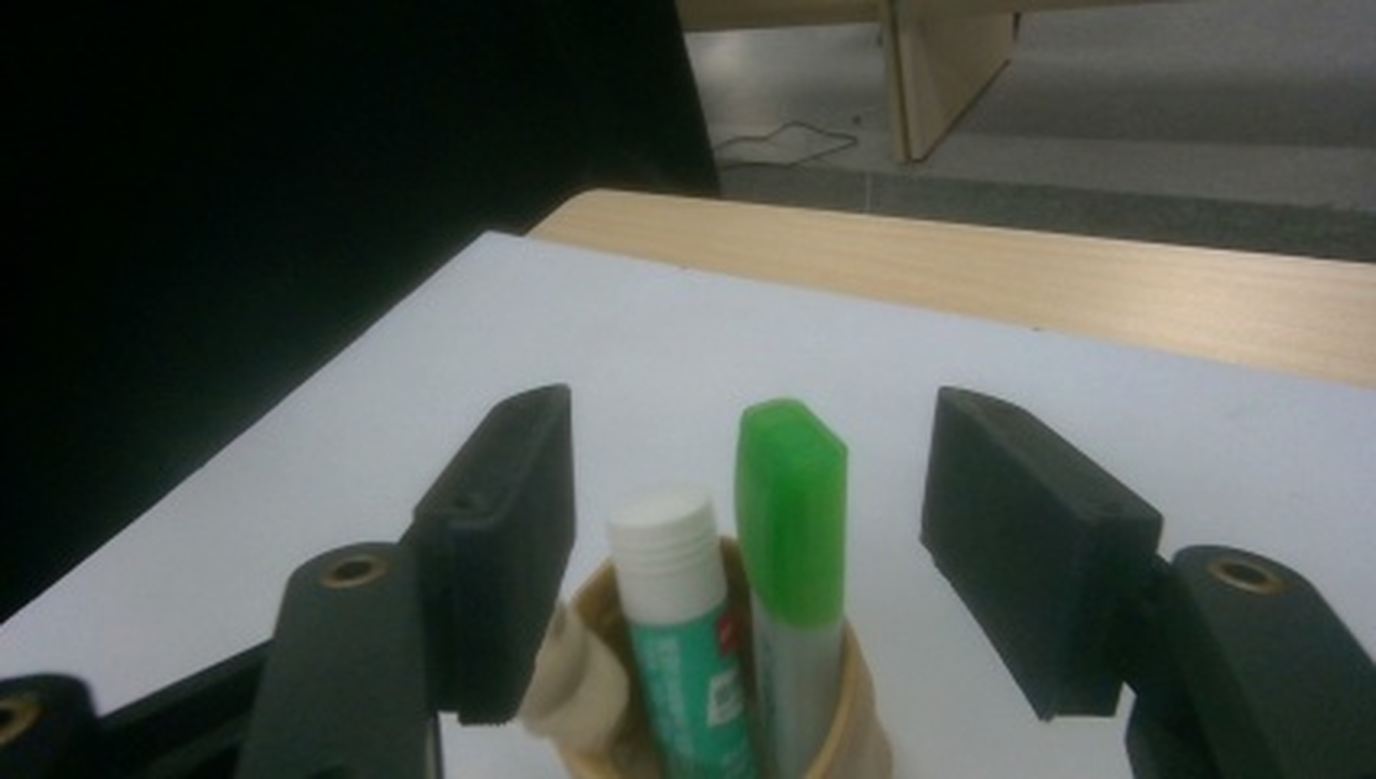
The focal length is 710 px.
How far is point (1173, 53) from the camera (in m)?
1.79
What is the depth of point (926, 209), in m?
1.61
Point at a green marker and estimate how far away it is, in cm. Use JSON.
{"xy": [790, 559], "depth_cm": 13.6}
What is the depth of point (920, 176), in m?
1.71
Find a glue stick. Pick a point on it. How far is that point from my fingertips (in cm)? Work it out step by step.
Where the fingertips would meet: pixel (742, 431), depth ≈ 11.2 cm
Glue stick: pixel (679, 624), depth ≈ 16.1 cm
Forward = object depth - fingertip depth = 16.1 - 11.2 = 4.9 cm
Right of the fingertips ≈ -1.0 cm
Down from the fingertips ≈ 4.7 cm
Straight-line distance = √(forward² + right² + down²) = √(4.9² + (-1.0)² + 4.7²) = 6.9 cm
